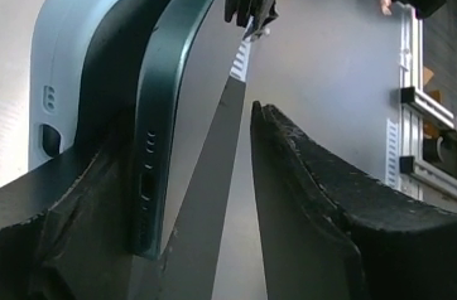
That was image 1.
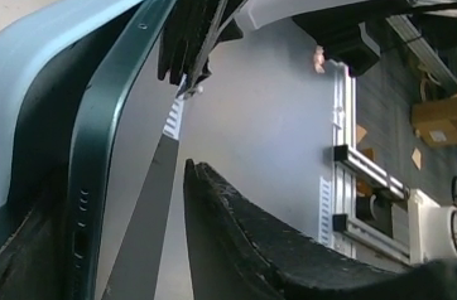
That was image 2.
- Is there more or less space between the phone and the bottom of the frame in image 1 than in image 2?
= more
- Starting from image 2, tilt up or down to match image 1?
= down
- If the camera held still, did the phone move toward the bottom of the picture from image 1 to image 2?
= yes
